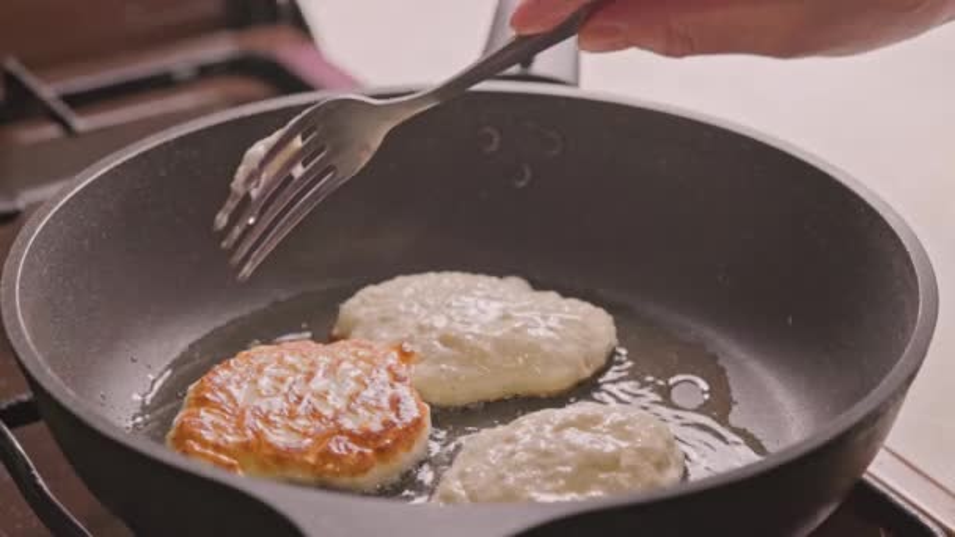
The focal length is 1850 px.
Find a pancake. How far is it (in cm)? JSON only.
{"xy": [481, 335], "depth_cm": 53.4}
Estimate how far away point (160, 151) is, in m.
0.57
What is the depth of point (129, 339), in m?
0.55
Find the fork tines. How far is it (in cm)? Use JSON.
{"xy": [275, 195], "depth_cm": 54.3}
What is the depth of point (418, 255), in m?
0.60
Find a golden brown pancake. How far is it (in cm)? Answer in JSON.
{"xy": [308, 415], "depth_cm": 49.0}
